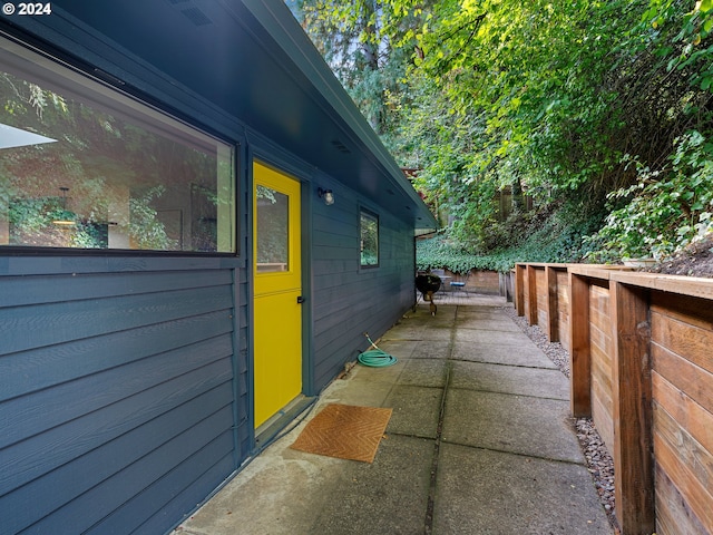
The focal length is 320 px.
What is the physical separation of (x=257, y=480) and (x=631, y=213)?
5.06 m

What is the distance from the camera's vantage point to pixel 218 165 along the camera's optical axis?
6.25 ft

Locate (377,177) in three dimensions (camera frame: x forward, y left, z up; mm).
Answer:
(3451, -220, 957)

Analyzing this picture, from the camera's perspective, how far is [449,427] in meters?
2.38

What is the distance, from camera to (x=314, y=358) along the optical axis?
9.72 ft

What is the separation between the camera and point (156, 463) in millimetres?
1445

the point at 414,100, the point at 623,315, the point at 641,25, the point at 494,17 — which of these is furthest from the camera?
the point at 414,100

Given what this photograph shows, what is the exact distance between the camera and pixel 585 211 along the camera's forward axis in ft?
26.8

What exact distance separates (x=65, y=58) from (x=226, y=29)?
0.56 metres

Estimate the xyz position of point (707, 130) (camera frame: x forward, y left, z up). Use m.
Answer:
(3.84, -4.17, 1.62)

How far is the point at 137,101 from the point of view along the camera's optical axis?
1411mm

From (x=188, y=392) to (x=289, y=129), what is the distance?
1.68m

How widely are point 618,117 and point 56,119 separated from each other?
6.21 m

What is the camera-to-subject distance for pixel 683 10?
342 centimetres

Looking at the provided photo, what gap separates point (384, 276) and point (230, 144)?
401 cm

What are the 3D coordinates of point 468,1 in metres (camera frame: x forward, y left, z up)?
(3.65, -1.26, 3.00)

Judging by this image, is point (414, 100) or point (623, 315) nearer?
point (623, 315)

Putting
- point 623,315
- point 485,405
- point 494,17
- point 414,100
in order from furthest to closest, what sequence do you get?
1. point 414,100
2. point 494,17
3. point 485,405
4. point 623,315

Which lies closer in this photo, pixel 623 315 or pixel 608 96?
pixel 623 315

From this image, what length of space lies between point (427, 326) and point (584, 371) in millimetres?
3554

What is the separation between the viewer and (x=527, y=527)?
4.91 feet

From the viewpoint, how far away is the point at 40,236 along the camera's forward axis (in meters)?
1.10

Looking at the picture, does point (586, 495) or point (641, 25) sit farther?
point (641, 25)
